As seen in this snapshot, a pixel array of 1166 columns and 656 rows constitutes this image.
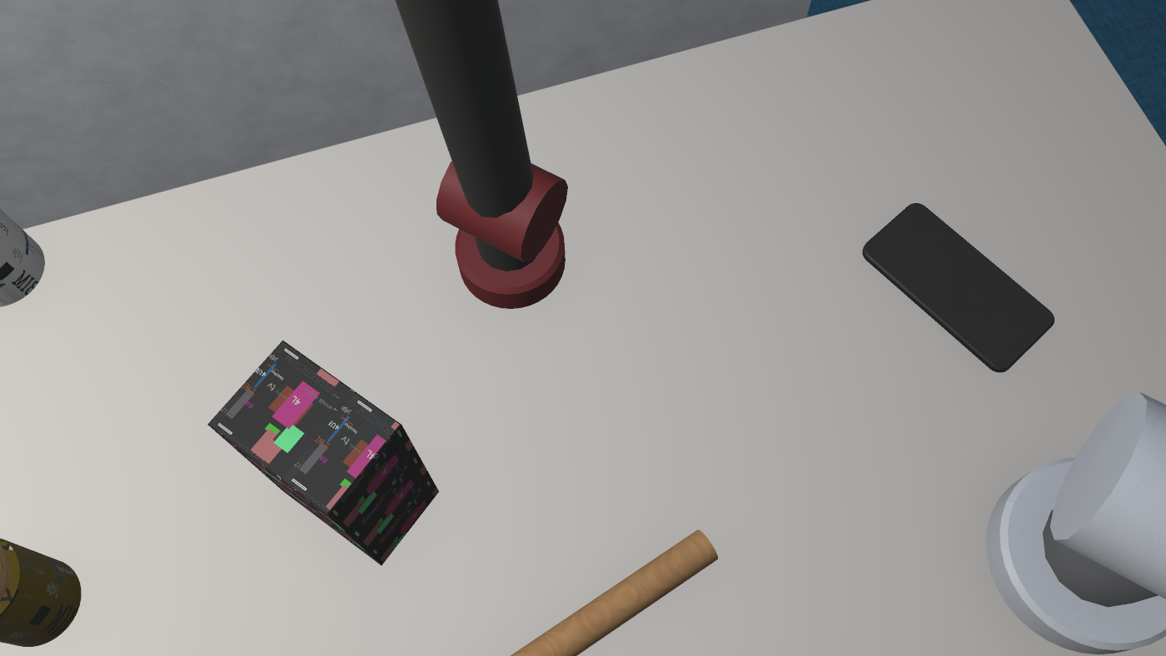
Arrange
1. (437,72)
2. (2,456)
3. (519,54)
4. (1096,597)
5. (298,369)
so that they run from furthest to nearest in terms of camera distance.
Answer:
(519,54)
(2,456)
(1096,597)
(298,369)
(437,72)

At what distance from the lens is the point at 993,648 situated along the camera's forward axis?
70.1 cm

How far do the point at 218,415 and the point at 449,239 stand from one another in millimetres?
284

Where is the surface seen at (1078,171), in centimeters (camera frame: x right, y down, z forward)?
(42.1, -13.3, 85.4)

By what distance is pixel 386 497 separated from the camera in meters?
0.649

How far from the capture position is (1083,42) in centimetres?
90.8

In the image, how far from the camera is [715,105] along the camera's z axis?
34.80 inches

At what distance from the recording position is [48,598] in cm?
67.1

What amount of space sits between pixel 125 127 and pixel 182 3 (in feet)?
0.738

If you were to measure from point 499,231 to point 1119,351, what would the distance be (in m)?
0.494

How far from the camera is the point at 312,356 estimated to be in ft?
2.598

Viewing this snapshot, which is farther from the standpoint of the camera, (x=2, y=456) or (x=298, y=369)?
(x=2, y=456)

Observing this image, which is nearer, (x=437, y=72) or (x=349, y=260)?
(x=437, y=72)

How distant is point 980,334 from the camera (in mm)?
786

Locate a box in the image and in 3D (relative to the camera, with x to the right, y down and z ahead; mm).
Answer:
(329, 450), at (-149, 72, 592)

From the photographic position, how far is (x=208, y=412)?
774 mm

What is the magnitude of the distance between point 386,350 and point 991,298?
482 mm

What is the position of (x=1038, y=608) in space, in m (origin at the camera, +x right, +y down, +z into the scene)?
(0.307, 0.189, 0.678)
